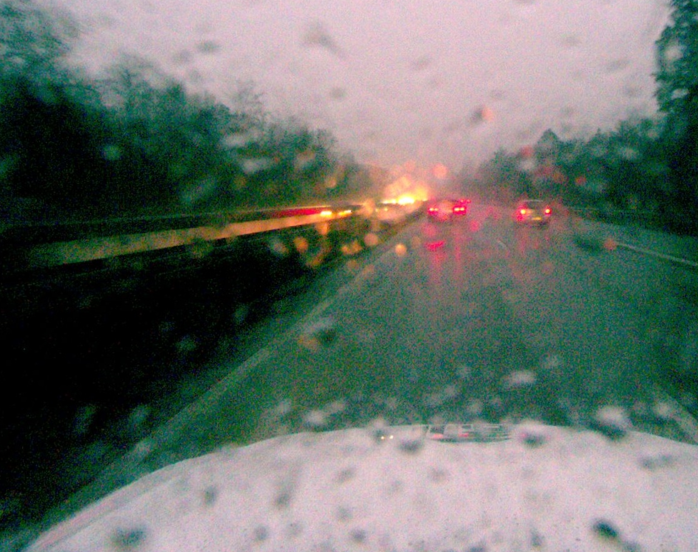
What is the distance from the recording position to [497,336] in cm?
664

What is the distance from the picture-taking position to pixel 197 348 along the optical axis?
7.16m

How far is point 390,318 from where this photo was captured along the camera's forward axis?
7.98 m

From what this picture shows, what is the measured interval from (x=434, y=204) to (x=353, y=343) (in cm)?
2091

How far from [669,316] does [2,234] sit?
23.7ft

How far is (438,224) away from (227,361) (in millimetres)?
21793

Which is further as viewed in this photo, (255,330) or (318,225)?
(318,225)

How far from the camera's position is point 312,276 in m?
12.3

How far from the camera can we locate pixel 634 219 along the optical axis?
30.9m

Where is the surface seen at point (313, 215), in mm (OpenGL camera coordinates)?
(-1001, 1861, -18715)

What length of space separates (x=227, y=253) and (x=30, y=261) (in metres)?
3.99

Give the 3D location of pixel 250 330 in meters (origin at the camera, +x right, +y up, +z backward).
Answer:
(-1.12, -0.61, -7.70)

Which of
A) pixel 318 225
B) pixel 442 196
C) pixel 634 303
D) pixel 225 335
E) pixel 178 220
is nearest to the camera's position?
pixel 225 335

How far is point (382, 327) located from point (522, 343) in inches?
69.8

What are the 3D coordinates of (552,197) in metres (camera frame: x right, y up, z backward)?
(9.87, 3.71, -28.06)

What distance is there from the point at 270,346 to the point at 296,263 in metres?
5.14

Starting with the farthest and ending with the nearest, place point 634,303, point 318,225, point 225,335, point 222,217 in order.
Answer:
1. point 318,225
2. point 222,217
3. point 634,303
4. point 225,335

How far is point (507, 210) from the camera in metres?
28.7

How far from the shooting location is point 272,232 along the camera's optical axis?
1456 centimetres

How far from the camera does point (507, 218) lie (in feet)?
94.3

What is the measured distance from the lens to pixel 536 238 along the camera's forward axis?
28.5 meters

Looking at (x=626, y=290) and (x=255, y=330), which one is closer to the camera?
(x=255, y=330)

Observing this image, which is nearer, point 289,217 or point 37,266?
point 37,266
